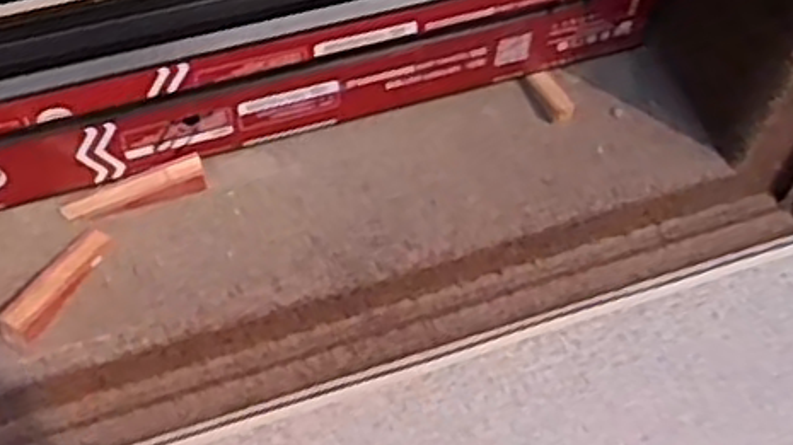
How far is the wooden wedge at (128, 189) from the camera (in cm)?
66.0
